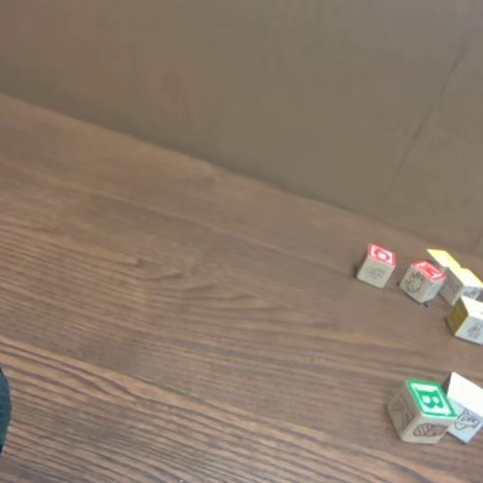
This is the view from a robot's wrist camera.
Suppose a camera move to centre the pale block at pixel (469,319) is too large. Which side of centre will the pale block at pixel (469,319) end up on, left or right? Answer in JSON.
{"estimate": "left"}
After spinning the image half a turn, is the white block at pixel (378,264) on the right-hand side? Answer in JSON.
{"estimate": "no"}
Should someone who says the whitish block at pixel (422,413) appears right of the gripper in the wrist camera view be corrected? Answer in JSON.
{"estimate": "no"}
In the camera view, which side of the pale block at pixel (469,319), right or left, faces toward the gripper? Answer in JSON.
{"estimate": "left"}
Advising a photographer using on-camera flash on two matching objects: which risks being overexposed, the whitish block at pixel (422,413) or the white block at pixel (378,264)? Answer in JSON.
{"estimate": "the whitish block"}
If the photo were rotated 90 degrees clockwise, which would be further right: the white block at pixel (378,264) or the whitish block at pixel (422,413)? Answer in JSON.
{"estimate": "the white block"}
